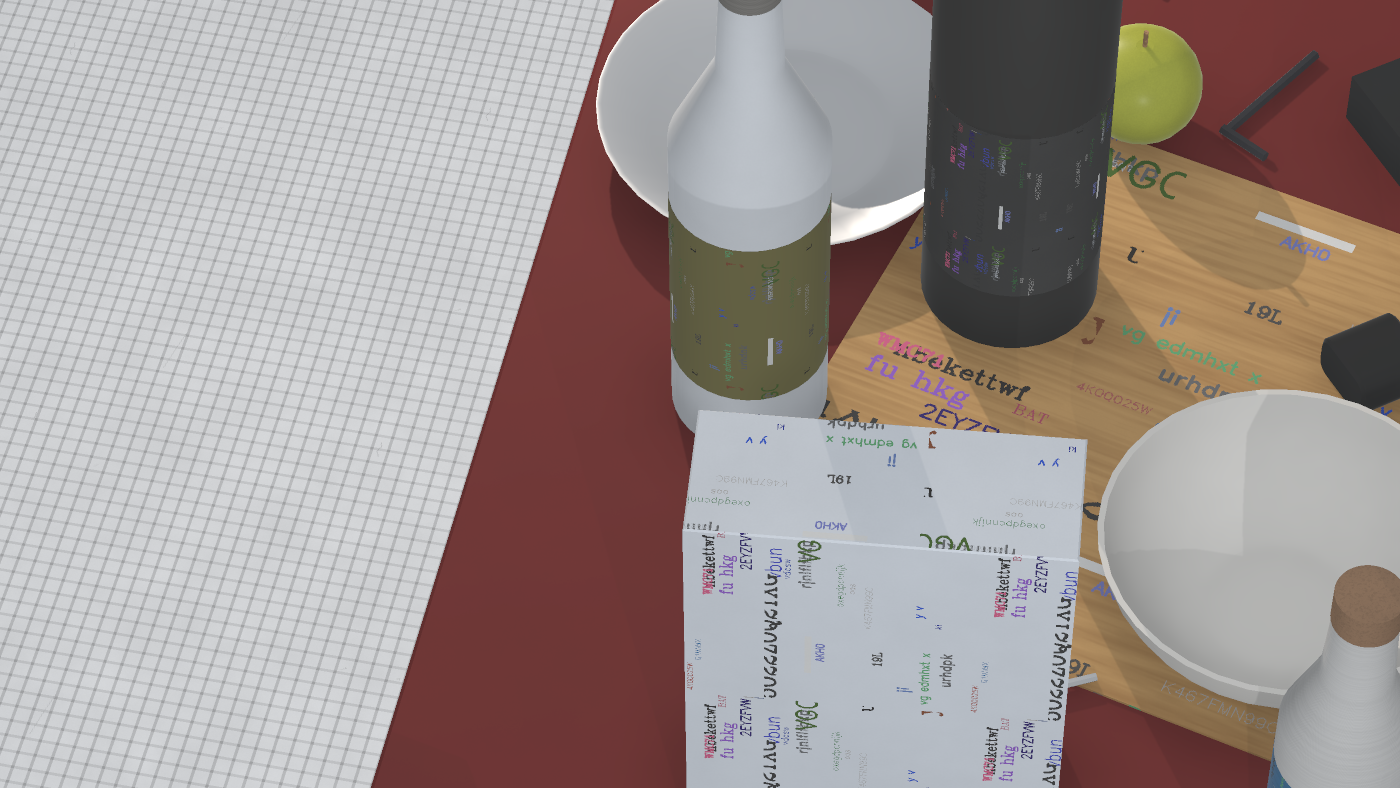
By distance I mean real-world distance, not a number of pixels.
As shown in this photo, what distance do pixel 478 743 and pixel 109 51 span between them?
5.068 ft

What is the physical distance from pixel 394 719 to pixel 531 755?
0.067 m

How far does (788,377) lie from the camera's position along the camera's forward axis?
2295 millimetres

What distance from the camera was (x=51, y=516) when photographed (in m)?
3.398

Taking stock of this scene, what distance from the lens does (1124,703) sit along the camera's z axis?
224.0cm

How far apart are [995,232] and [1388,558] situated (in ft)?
0.795

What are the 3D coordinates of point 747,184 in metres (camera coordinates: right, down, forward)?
(0.022, -0.095, 2.183)

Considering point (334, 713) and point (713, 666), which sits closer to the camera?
point (713, 666)

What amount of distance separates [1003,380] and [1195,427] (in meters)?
0.119

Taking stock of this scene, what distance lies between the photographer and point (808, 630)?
2.069 m

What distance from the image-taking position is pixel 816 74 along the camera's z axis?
8.142 ft

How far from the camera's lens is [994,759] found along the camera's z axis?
2131 mm

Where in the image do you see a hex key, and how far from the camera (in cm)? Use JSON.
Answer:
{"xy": [1259, 104], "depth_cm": 246.6}

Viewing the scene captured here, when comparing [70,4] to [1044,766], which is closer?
[1044,766]

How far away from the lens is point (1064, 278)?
2340mm

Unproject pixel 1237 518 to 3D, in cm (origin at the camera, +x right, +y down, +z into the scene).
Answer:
(25.6, 5.9, 229.4)

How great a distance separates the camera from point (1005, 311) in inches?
92.51

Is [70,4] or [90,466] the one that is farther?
[70,4]
